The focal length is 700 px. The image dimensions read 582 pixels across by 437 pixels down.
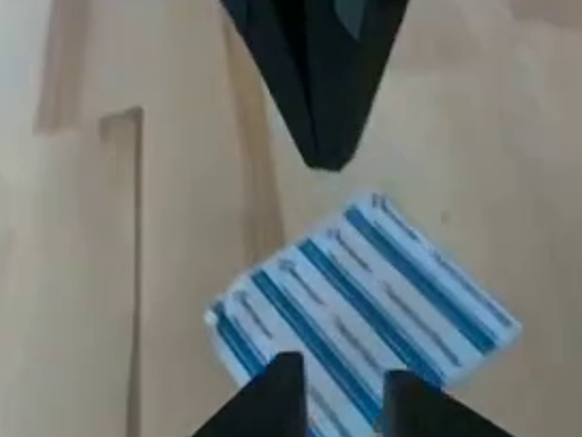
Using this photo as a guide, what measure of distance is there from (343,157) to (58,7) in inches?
7.90

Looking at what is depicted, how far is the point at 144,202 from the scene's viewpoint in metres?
0.219

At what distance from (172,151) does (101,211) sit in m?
0.031

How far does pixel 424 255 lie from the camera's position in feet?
0.602

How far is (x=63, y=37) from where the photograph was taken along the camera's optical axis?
0.951 ft

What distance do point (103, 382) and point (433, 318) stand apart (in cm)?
8.7

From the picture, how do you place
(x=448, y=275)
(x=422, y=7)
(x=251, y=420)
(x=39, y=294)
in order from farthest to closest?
(x=422, y=7), (x=39, y=294), (x=448, y=275), (x=251, y=420)

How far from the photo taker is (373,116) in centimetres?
22.0

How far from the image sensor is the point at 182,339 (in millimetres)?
183

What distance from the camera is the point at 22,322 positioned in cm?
19.9

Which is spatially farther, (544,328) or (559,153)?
(559,153)

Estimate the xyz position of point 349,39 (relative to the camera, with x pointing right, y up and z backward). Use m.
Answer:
(0.011, 0.034, -0.137)

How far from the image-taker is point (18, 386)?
185 mm

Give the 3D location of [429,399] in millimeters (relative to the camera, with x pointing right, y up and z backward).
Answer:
(18, -24, -91)

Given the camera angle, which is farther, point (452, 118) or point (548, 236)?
point (452, 118)

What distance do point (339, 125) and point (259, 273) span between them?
0.056m

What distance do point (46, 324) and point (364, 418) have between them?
0.097 meters

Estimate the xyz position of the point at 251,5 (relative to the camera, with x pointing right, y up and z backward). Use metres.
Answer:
(-0.008, 0.042, -0.141)

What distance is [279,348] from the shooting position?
175mm

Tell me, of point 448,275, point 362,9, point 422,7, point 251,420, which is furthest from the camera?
point 422,7

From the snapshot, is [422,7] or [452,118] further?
[422,7]

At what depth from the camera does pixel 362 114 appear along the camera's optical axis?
0.497 feet

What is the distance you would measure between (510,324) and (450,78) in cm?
9.1
